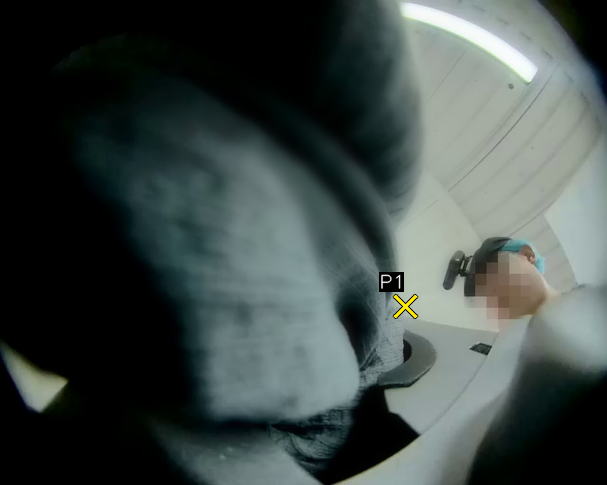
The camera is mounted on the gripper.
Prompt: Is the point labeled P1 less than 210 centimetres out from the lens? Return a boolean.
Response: True

